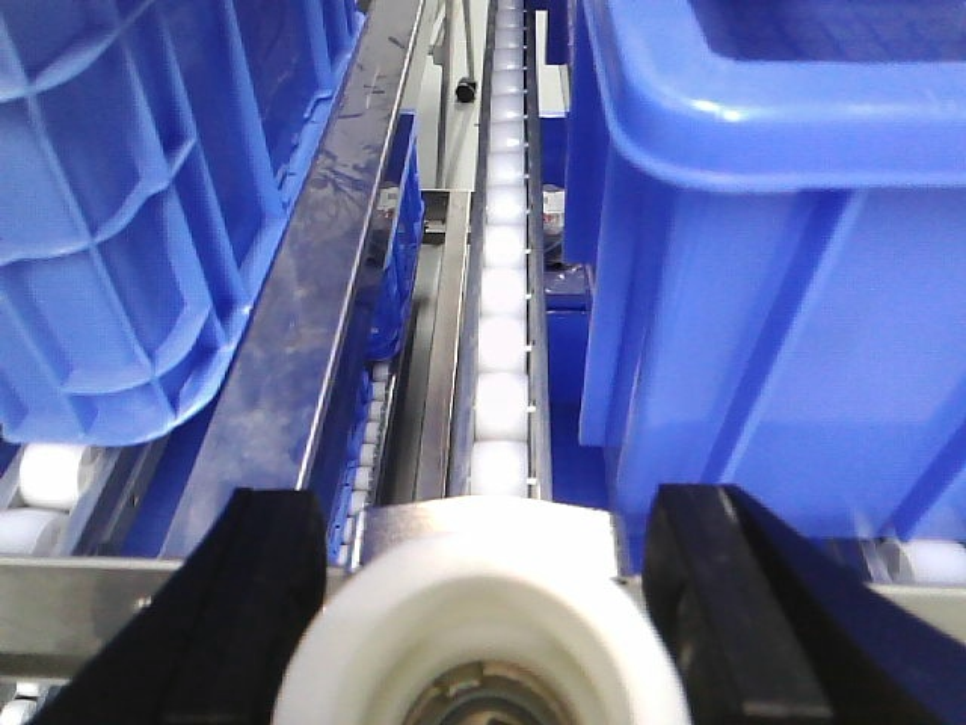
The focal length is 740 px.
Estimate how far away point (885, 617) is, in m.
0.08
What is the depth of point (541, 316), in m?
0.33
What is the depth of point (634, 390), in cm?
21.4
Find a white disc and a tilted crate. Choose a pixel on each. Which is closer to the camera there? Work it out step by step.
White disc: pixel (483, 636), depth ≈ 9.4 cm
Tilted crate: pixel (138, 227), depth ≈ 24.1 cm
Depths: 9.4 < 24.1
Closer: white disc
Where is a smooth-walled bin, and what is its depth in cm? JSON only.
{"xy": [755, 227], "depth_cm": 15.5}
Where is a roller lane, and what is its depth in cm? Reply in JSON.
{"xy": [501, 302], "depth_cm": 32.2}
